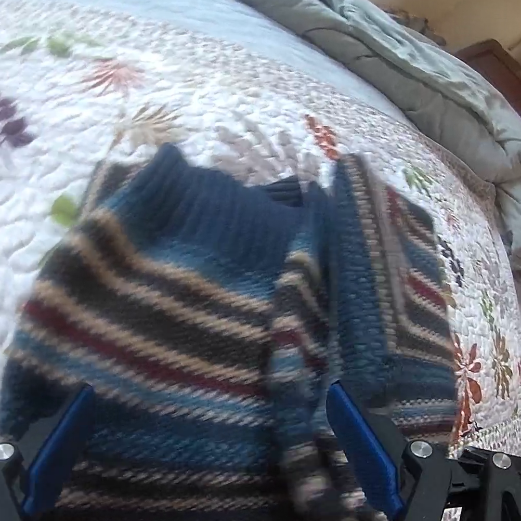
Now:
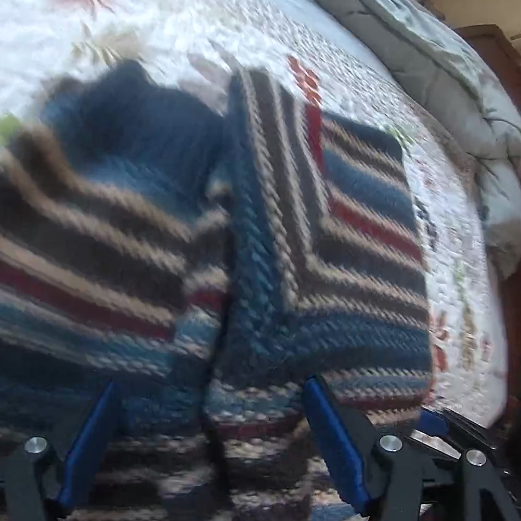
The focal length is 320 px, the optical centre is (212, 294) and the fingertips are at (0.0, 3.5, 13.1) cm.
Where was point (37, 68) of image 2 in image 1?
[83, 149]
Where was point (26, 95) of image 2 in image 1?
[76, 175]
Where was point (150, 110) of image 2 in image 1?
[195, 193]
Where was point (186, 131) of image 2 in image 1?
[226, 209]
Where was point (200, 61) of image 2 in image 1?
[226, 134]
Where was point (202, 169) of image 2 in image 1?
[246, 242]
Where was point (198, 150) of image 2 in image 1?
[239, 224]
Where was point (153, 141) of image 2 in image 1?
[201, 221]
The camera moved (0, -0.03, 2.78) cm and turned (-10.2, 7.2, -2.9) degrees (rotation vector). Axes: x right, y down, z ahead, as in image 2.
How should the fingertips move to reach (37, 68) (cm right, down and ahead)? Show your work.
Match in image 1: (83, 149)
Lens distortion: too large to triangulate
Depth by eye ~ 15.2 cm
Right of the camera ~ -11.9 cm
Down from the camera ~ -15.4 cm
From the fingertips = (right, down, depth) - fingertips = (-11.9, -15.4, 15.2) - (0.0, 3.5, 13.1) = (-11.9, -18.9, 2.1) cm
Between the fingers? no
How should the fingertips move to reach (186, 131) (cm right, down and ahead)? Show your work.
Match in image 1: (226, 209)
Lens distortion: too large to triangulate
Depth by eye ~ 16.2 cm
Right of the camera ~ -1.4 cm
Down from the camera ~ -9.1 cm
From the fingertips = (right, down, depth) - fingertips = (-1.4, -9.1, 16.2) - (0.0, 3.5, 13.1) = (-1.4, -12.6, 3.1) cm
Between the fingers? no
